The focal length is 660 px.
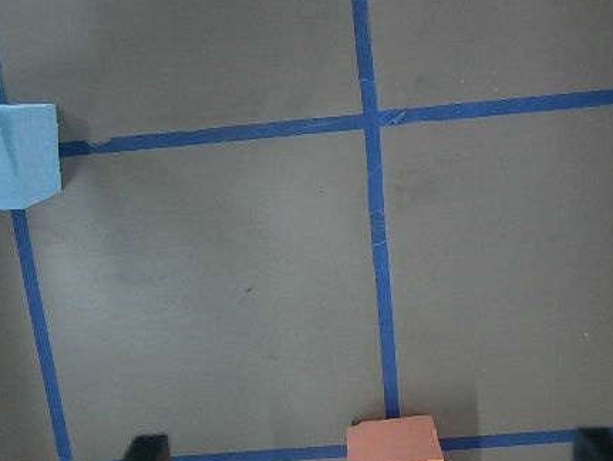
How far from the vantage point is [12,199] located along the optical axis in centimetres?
38.8

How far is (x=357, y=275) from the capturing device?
45.5cm

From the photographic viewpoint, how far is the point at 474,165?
43.3 cm

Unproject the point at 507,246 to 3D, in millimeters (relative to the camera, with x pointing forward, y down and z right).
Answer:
(444, 11, 135)

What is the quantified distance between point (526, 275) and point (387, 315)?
0.323 feet

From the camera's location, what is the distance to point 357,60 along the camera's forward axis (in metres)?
0.421

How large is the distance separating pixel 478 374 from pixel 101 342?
0.268 metres

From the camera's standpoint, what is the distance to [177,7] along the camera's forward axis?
1.376ft

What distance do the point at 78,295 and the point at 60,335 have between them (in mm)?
34

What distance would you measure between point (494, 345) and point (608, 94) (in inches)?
7.22

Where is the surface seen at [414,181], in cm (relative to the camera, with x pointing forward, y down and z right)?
(43.7, -3.3, 7.2)

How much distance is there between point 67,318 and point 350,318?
20.0cm

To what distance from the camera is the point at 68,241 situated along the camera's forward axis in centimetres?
46.0

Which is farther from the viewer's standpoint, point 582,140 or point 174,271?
point 174,271

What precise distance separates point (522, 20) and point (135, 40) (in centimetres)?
24.7

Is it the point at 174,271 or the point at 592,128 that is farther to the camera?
the point at 174,271

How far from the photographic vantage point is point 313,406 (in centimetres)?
48.0

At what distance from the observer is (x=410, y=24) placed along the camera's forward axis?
41.4 cm

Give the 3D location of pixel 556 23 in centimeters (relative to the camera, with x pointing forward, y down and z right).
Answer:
(40.9, -13.0, 15.7)

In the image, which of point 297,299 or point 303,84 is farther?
point 297,299

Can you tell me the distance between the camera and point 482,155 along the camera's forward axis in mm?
431
